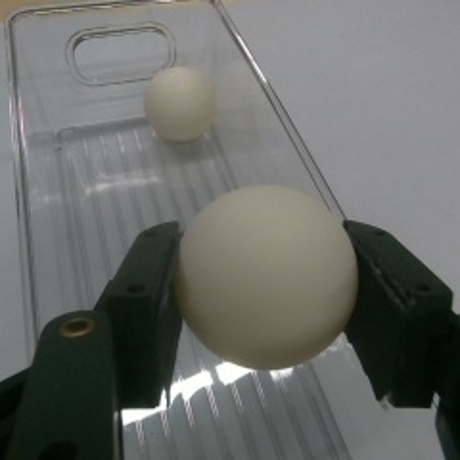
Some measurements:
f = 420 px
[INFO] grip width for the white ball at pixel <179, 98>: 3.7 cm
